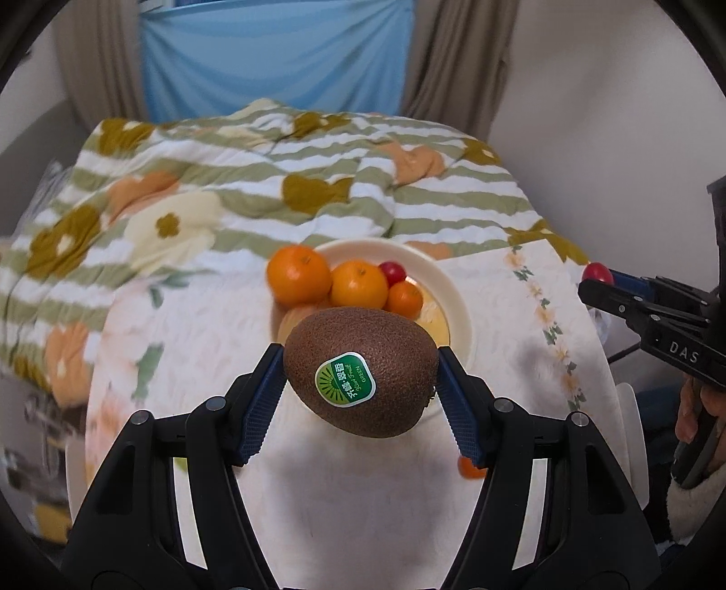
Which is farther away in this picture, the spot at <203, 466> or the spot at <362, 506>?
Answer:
the spot at <362, 506>
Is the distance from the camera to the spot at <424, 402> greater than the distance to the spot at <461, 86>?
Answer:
no
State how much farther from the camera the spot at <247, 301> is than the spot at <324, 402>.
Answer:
19.7 centimeters
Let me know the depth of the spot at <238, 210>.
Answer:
61.7 centimeters
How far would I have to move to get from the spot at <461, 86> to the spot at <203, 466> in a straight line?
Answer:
150.5 centimeters
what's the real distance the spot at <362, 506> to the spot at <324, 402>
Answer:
17.3 centimeters
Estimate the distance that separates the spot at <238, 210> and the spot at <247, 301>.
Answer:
41.4 centimeters
